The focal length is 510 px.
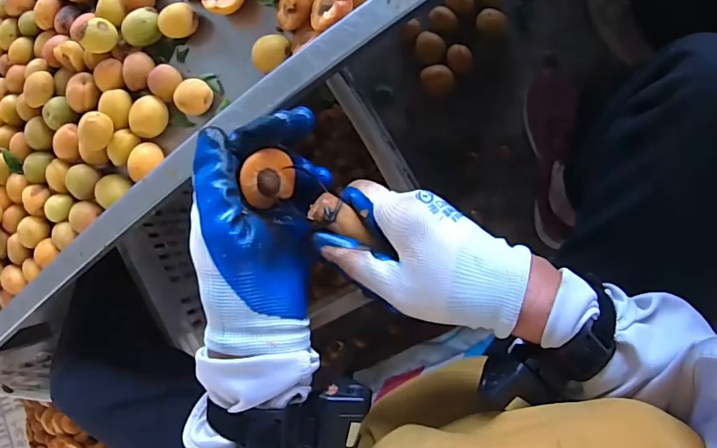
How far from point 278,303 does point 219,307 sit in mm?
38

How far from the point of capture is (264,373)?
0.970 ft

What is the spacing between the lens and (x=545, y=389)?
309 millimetres

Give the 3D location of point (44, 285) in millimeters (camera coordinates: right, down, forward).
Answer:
(-315, 62, 436)

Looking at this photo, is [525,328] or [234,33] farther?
[234,33]

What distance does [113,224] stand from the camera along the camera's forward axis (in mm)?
415

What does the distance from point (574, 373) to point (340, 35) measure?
0.950 ft

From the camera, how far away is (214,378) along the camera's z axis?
0.998 feet

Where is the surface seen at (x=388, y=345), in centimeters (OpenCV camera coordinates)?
(5.4, 20.2, 82.8)

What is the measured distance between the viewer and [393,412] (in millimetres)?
391

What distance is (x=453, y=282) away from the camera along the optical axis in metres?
0.293

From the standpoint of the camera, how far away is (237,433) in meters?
0.303

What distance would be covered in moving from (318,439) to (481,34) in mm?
653

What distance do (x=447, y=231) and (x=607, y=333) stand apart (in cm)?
12.7

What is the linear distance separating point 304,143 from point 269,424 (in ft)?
1.847

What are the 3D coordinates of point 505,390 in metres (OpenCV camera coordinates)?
(0.097, 0.104, 0.299)

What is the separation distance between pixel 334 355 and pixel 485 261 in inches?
24.37

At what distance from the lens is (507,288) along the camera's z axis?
29.1 centimetres

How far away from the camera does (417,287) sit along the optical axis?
0.979ft
